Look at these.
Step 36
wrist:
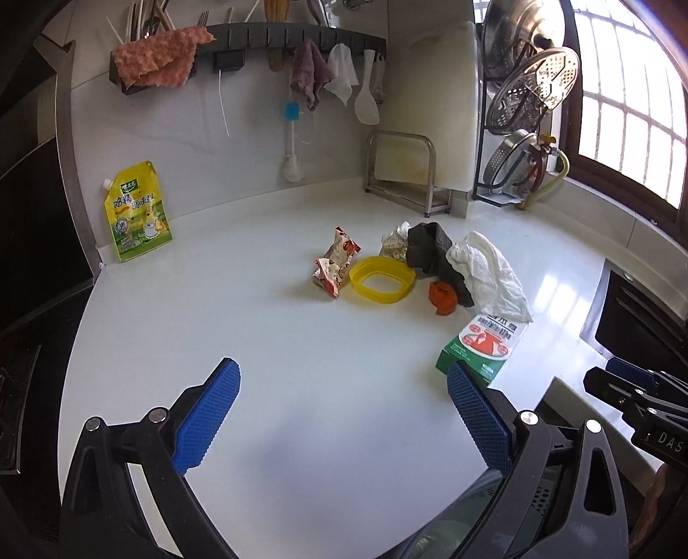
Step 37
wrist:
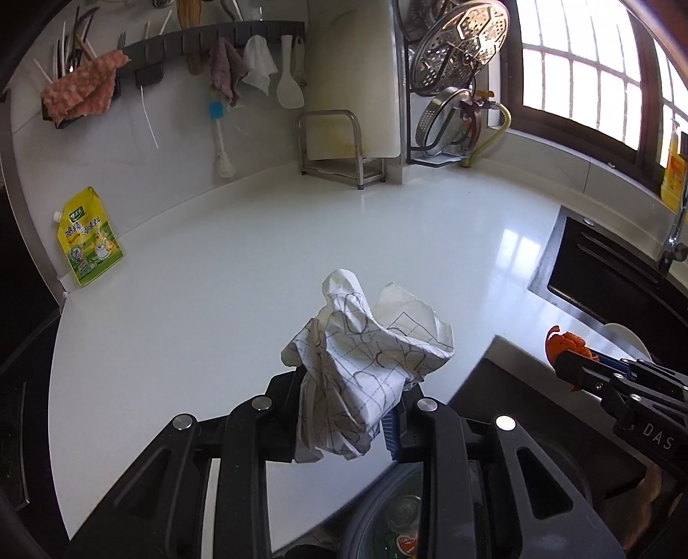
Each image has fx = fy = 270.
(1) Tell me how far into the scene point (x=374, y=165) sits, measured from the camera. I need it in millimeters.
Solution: 530
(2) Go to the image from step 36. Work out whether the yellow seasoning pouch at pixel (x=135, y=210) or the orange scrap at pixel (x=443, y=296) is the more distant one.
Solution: yellow seasoning pouch
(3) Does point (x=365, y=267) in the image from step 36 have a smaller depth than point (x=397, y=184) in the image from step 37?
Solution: yes
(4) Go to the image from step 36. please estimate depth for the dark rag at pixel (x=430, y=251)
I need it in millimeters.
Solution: 300
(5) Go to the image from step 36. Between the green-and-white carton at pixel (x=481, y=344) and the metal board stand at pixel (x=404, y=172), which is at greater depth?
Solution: metal board stand
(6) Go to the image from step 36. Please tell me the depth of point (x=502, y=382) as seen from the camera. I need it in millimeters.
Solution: 198
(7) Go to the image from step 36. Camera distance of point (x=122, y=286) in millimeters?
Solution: 322
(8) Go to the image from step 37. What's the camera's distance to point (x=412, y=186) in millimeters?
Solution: 526
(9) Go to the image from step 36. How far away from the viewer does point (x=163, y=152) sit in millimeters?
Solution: 373
